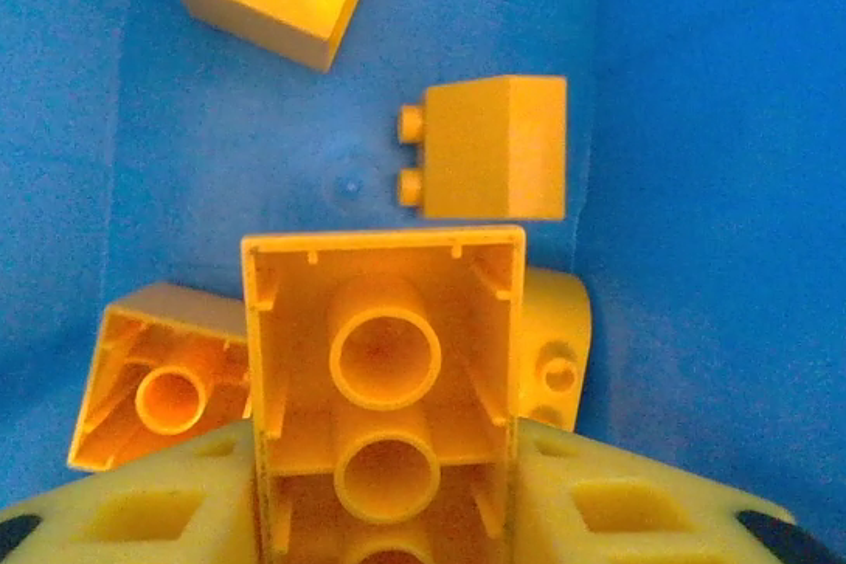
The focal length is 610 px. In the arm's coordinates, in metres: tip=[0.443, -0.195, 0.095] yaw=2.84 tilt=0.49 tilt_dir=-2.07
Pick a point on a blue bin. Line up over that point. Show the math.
Blue bin: pixel (78, 145)
Spot straight below the gripper: (382, 454)
Error right in the picture ≈ -0.066 m
Error up in the picture ≈ 0.056 m
Picture right, in the arm's axes = (cos(yaw), sin(yaw)) = (cos(2.84), sin(2.84)) = (-0.955, 0.297)
Picture up, in the arm's axes = (-sin(yaw), cos(yaw)) = (-0.297, -0.955)
Move = error right * picture right + error up * picture up = -0.066 * (-0.955, 0.297) + 0.056 * (-0.297, -0.955) = (0.046, -0.073) m
Goal = tip + move = (0.443, -0.195) + (0.046, -0.073) = (0.489, -0.268) m
Distance to move = sqrt(0.046^2 + (-0.073)^2) = 0.086 m
Lined up to begin with (within 0.02 m)? 0.086 >= 0.02, so no
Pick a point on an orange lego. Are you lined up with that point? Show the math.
Orange lego: pixel (488, 137)
Spot straight below the gripper: (382, 454)
Error right in the picture ≈ 0.028 m
Error up in the picture ≈ 0.057 m
Picture right, in the arm's axes = (cos(yaw), sin(yaw)) = (cos(2.84), sin(2.84)) = (-0.955, 0.297)
Picture up, in the arm's axes = (-sin(yaw), cos(yaw)) = (-0.297, -0.955)
Move = error right * picture right + error up * picture up = 0.028 * (-0.955, 0.297) + 0.057 * (-0.297, -0.955) = (-0.044, -0.046) m
Goal = tip + move = (0.443, -0.195) + (-0.044, -0.046) = (0.399, -0.241) m
Distance to move = sqrt((-0.044)^2 + (-0.046)^2) = 0.064 m
Lined up (within 0.02 m)? 0.064 >= 0.02, so no
